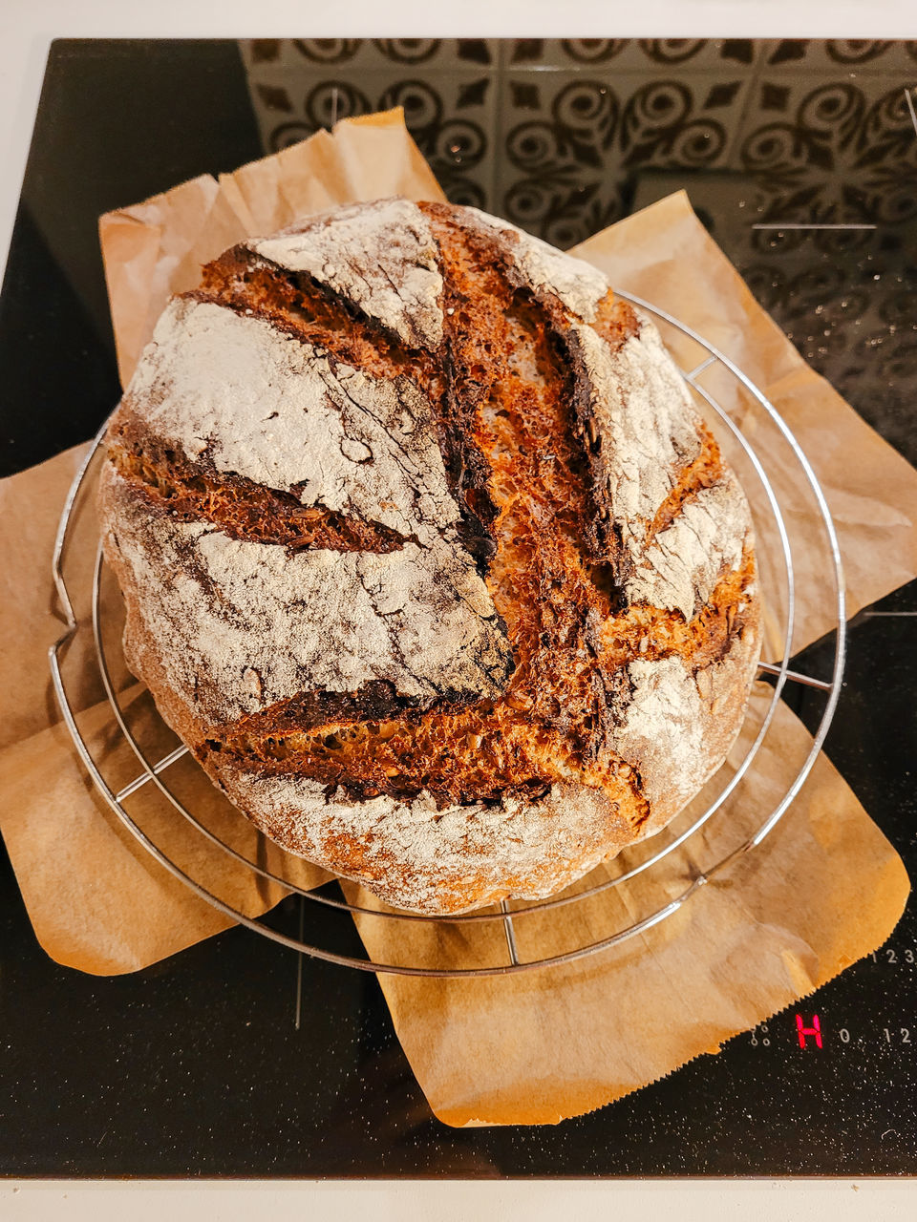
checking depth order, the round metal cooling rack @ x=538, y=907 or the point at x=831, y=17 nearer the camera?
Answer: the round metal cooling rack @ x=538, y=907
checking depth order, the point at x=801, y=110 or the round bread loaf nearer the camera?
Answer: the round bread loaf
How far does the camera sit from the point at x=509, y=609? (Unit: metres)
Answer: approx. 0.363 m
